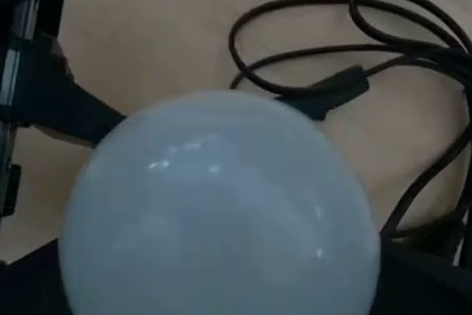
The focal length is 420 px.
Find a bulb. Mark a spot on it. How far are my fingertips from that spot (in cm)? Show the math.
Where the fingertips would meet: at (223, 241), depth: about 10.9 cm
Bulb: at (219, 242), depth: about 7.3 cm
Forward = object depth - fingertip depth = 7.3 - 10.9 = -3.6 cm
Right of the fingertips: about -0.4 cm
Down from the fingertips: about -0.6 cm
Distance = sqrt(forward^2 + right^2 + down^2) = sqrt((-3.6)^2 + (-0.4)^2 + (-0.6)^2) = 3.7 cm
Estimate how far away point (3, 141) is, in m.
0.144
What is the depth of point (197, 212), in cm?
7.3
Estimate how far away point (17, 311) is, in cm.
6.6
